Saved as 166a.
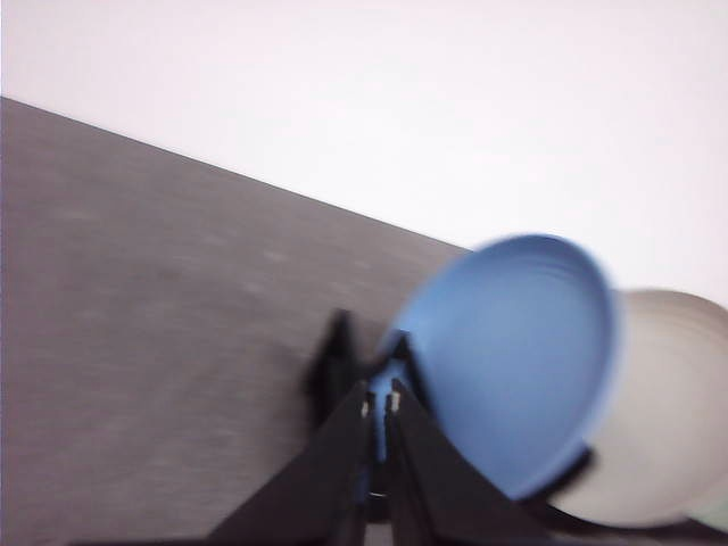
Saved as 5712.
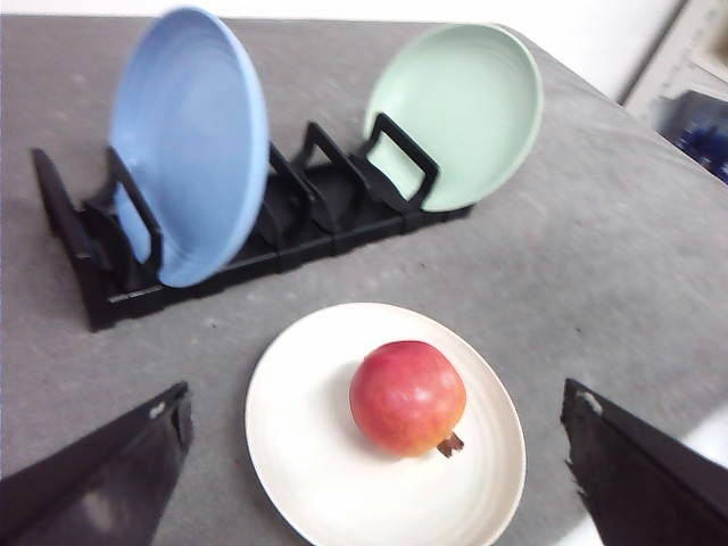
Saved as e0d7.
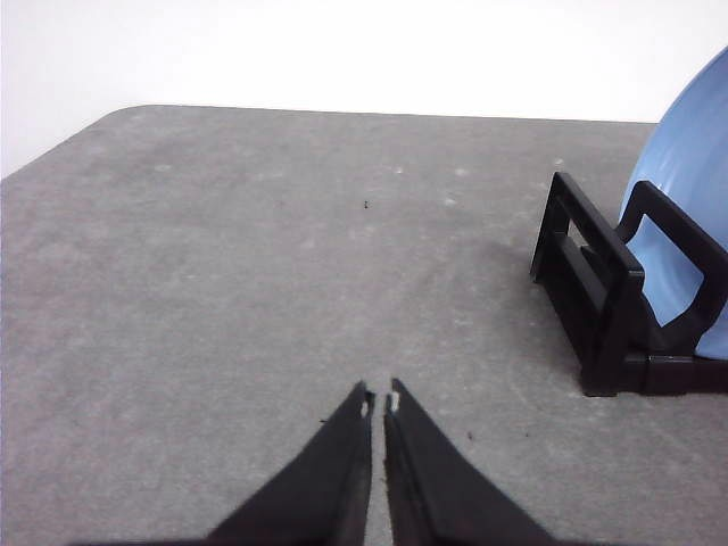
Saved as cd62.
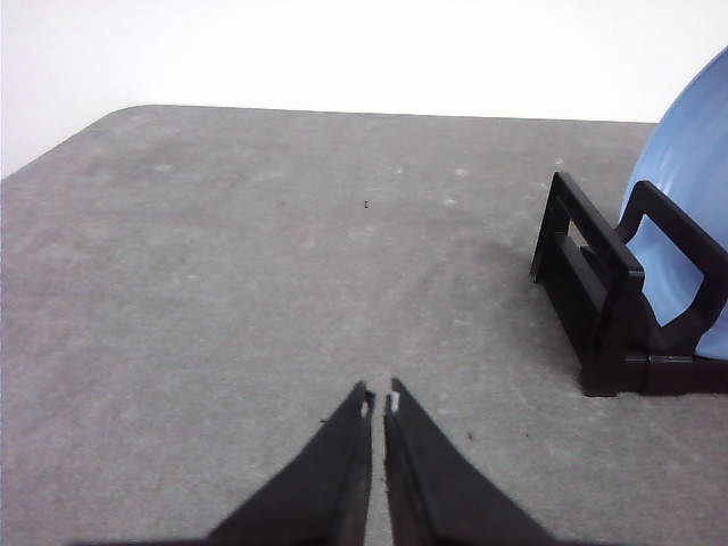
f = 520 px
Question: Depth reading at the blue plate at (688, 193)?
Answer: 34.5 centimetres

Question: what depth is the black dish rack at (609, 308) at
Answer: 25.5 centimetres

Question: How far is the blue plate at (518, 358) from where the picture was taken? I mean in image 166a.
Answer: 36.1 centimetres

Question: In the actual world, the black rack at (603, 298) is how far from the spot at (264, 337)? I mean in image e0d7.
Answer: 19.5 centimetres

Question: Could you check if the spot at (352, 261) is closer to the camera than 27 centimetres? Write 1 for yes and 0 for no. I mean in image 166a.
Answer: 0

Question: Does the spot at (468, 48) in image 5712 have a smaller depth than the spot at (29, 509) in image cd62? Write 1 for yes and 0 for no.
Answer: 0

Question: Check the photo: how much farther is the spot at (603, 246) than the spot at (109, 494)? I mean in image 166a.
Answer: 58.0 centimetres

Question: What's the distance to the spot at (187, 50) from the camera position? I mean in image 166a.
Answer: 62.7 centimetres

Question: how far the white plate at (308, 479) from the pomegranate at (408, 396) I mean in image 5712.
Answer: 8.9 centimetres

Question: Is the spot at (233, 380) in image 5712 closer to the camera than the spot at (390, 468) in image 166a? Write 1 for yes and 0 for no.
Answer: 0

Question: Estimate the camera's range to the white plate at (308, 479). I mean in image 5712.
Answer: 35.0 centimetres

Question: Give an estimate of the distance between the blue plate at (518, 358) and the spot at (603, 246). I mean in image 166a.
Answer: 58.8 centimetres

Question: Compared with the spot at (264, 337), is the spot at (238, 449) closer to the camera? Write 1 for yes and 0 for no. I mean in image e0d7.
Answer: 1

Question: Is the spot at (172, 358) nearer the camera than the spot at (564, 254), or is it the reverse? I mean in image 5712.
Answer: The spot at (172, 358)

